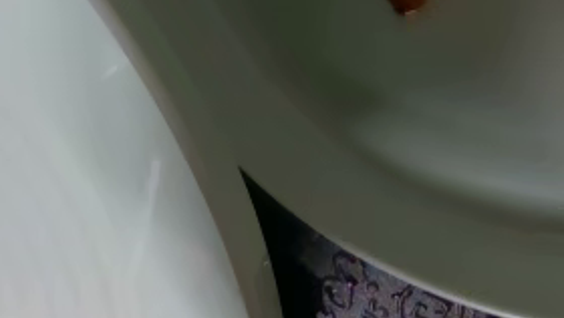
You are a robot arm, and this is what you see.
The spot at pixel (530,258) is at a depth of 0.117 meters.
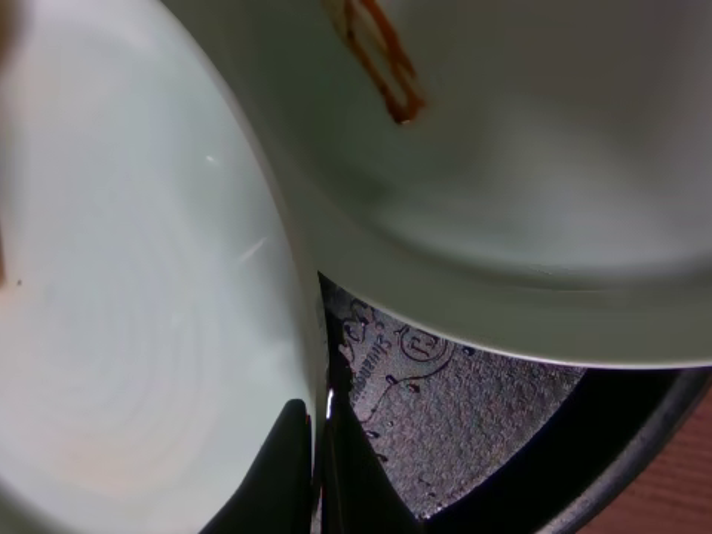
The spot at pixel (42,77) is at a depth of 0.106 meters.
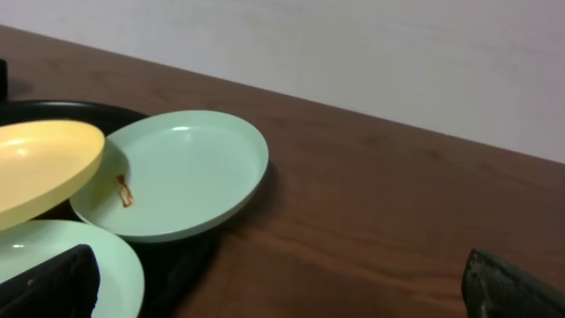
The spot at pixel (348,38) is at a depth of 0.553 meters.
